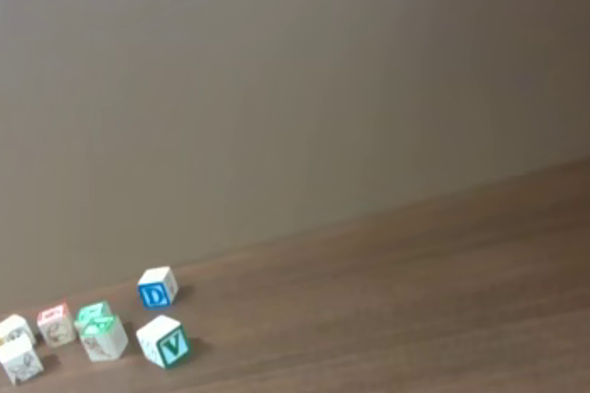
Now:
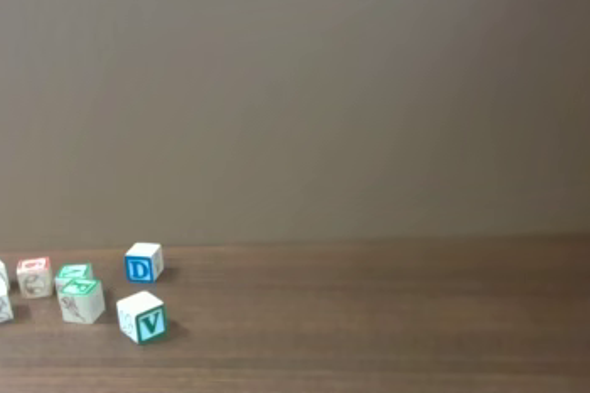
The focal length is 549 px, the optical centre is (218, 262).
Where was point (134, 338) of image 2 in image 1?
[160, 363]
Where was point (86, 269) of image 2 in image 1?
[103, 306]
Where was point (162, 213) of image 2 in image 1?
[166, 235]
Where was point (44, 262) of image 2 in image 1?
[62, 309]
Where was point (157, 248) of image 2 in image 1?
[167, 271]
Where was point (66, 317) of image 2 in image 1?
[93, 358]
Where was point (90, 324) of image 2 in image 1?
[116, 359]
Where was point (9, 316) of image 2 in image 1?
[39, 368]
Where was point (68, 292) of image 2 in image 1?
[89, 333]
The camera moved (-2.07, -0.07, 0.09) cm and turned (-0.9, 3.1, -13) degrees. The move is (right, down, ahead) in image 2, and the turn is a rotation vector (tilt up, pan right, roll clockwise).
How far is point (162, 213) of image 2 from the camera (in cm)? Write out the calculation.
In image 1: (166, 235)
Lens distortion: small
Without the rotation = (166, 235) rotated by (0.9, -3.1, 13) degrees = (144, 212)
Parallax in x = 144 - 162 = -18 px
Pixels from centre = 144 - 218 = -74 px
Depth = (focal length * move right - pixels from centre * move ahead) / parallax = (549 * (-2.07) - (-74) * 0.09) / (-18) = (-1136.43 - (-6.66)) / (-18) = -1129.77 / (-18) = 62.8 cm
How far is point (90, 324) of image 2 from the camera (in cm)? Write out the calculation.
In image 1: (116, 359)
Lens distortion: small
Without the rotation = (116, 359) rotated by (0.9, -3.1, 13) degrees = (67, 322)
Parallax in x = 67 - 90 = -23 px
Pixels from centre = 67 - 218 = -151 px
Depth = (focal length * move right - pixels from centre * move ahead) / parallax = (549 * (-2.07) - (-151) * 0.09) / (-23) = (-1136.43 - (-13.59)) / (-23) = -1122.84 / (-23) = 48.8 cm
